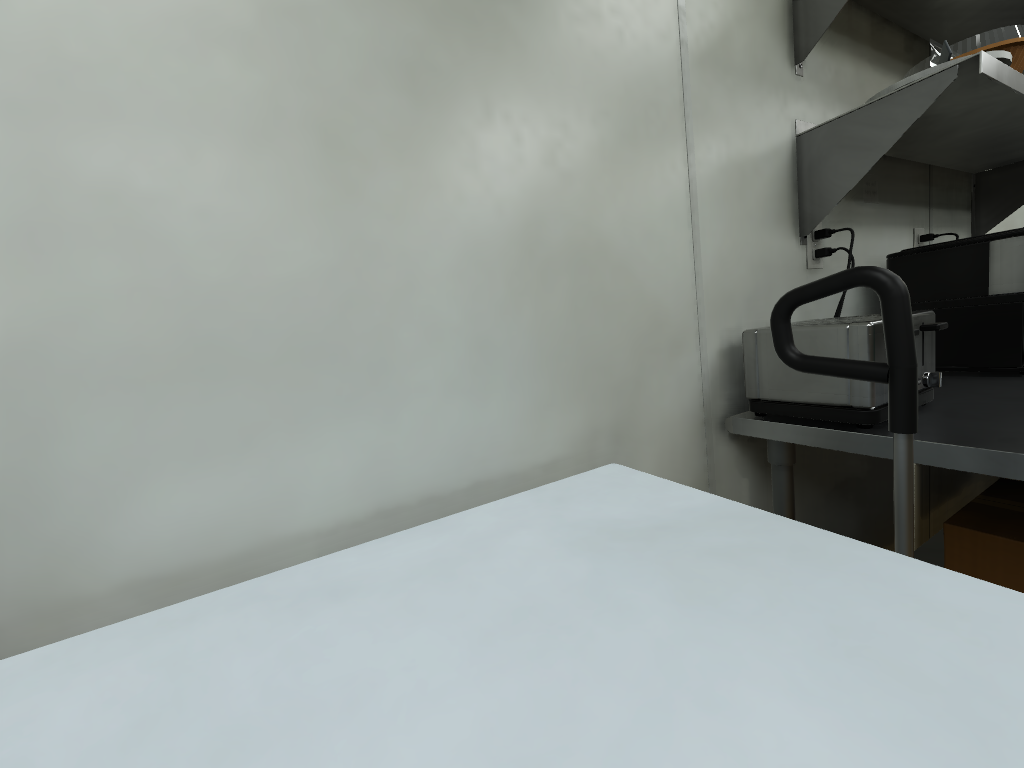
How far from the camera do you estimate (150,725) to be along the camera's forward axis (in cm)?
27.5

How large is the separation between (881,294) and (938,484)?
5.287 ft

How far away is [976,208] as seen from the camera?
1.536m

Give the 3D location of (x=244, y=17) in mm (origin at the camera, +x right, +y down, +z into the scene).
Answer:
(-311, -426, 474)

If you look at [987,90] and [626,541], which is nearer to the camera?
[626,541]

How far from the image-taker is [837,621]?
0.293 metres

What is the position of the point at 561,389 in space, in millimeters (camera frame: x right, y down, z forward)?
(86, 10, 706)

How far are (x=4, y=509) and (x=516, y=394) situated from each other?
58.2 centimetres

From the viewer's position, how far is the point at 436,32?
577 millimetres

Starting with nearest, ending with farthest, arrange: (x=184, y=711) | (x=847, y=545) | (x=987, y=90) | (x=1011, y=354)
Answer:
(x=184, y=711), (x=847, y=545), (x=987, y=90), (x=1011, y=354)

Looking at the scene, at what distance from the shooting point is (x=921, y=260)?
105.5 centimetres

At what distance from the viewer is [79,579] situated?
1.414 ft

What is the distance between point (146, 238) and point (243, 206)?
0.337ft

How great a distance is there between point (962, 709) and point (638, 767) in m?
0.181

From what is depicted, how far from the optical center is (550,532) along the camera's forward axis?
47.3 centimetres

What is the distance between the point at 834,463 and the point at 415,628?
50.44 inches

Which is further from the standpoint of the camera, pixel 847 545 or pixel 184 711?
pixel 847 545

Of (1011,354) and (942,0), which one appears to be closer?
(1011,354)

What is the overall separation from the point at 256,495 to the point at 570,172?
0.674m

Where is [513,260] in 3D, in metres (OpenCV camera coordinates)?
(0.002, -0.197, 0.651)

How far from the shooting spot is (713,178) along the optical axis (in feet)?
2.823

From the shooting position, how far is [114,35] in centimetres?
42.4

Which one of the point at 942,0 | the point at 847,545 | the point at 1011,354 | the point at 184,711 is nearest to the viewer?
the point at 184,711
